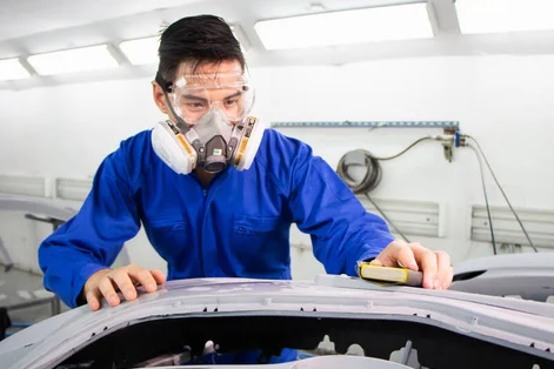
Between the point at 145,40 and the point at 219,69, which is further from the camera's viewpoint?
the point at 145,40

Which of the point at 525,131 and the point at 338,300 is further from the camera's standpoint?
the point at 525,131

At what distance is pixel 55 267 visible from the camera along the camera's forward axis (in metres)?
1.35

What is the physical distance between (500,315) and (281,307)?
0.50 metres

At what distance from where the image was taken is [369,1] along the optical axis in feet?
8.39

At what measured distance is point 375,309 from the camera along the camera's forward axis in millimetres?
1025

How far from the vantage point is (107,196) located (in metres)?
1.58

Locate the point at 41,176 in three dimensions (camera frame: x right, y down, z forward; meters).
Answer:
(-2.90, -0.09, 5.42)

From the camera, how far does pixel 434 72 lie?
280cm

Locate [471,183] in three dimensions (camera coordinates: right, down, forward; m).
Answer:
(1.27, 0.00, 2.76)

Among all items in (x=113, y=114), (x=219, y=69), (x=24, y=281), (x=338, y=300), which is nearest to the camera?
(x=338, y=300)

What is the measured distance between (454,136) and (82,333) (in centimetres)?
244

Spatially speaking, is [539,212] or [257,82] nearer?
[539,212]

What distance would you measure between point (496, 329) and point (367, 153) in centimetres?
221

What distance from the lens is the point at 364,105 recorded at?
3072 mm

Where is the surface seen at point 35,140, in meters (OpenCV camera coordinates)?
(-2.99, -0.55, 5.46)

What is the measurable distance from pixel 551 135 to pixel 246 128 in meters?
2.00

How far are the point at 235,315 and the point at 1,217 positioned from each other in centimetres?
625

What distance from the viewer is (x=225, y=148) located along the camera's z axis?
1.52 m

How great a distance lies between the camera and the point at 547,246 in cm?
257

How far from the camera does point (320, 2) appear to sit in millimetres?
2637

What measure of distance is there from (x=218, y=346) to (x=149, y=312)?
29cm

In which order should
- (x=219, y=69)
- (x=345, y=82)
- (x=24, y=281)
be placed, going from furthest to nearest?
(x=24, y=281) > (x=345, y=82) > (x=219, y=69)
